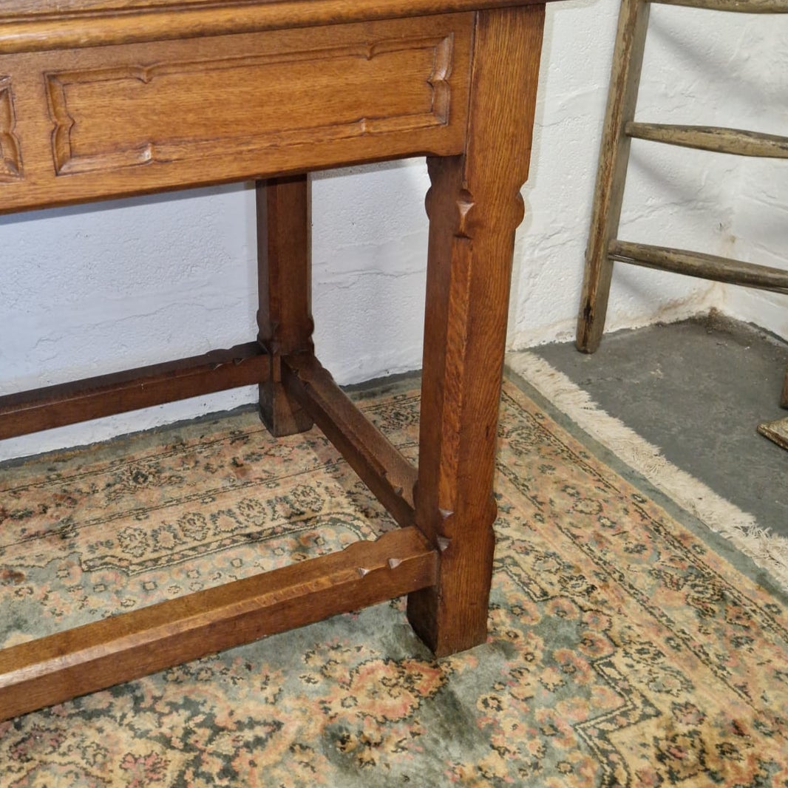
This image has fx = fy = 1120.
How far apart are the turned table leg at x=471, y=325 and the carved wooden panel at x=249, y=102 in real space, point to point in cm? A rough figure will do. Just the number. Answer: 37
Estimate depth: the turned table leg at x=471, y=325. (Unit: cm) A rough figure will do. Just the number. Answer: 121
The spot at x=627, y=673 or the carved wooden panel at x=249, y=102, farther from camera? Answer: spot at x=627, y=673
How far is the spot at x=603, y=534 from me, looking through this camera in cm? A rough figure will do. Just the number. Answer: 159
How long would a straight line from the spot at x=161, y=83 to the spot at x=122, y=85 be in cm? A rough figure will do. Just the number. Answer: 3
